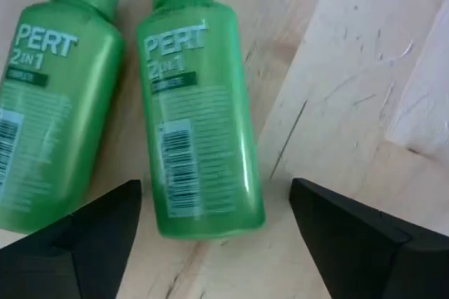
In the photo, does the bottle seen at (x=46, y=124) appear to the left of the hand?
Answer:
Yes
